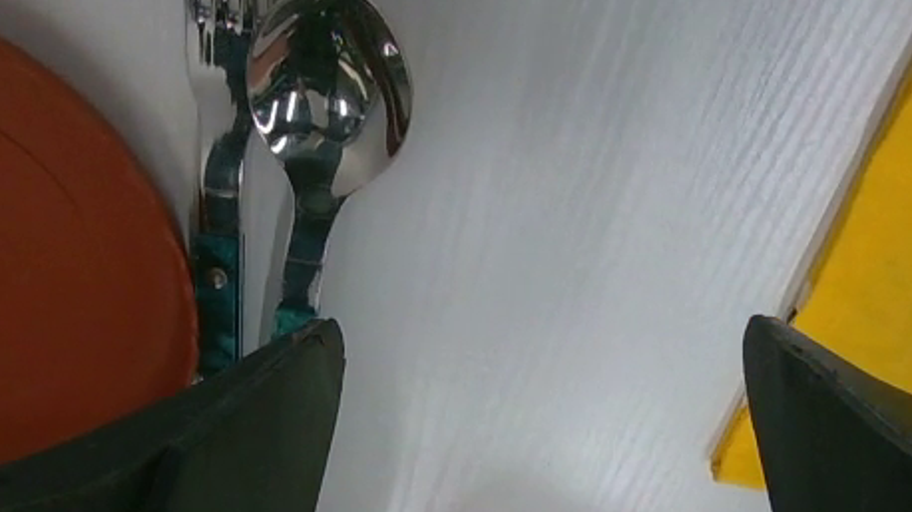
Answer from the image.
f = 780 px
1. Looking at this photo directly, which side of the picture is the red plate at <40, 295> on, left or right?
left
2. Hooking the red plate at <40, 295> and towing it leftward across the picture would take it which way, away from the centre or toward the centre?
away from the centre
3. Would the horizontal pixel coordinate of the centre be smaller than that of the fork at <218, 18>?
no
